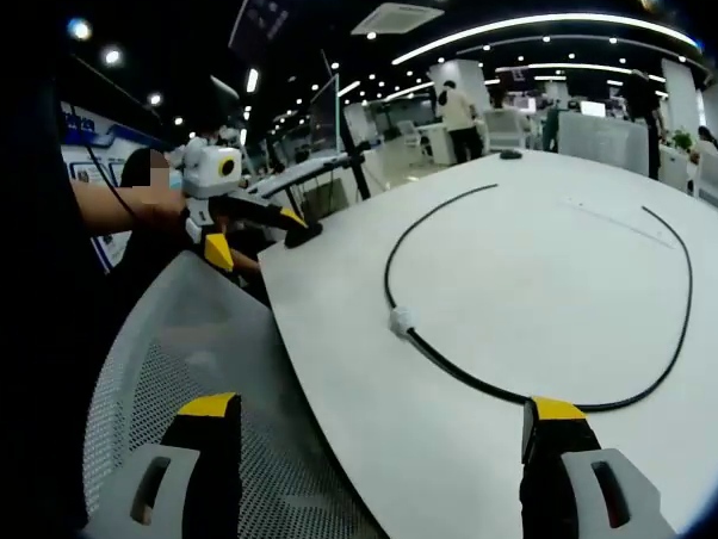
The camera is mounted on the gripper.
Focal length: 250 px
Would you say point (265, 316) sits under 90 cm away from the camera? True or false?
True.
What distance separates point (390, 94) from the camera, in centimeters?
Around 480.8 cm.
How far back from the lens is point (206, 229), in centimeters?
Around 23.6 cm.
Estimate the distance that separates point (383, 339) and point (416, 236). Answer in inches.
Around 8.4 in.
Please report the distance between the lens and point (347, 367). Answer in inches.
Around 9.3 in.
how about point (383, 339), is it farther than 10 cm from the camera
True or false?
True.
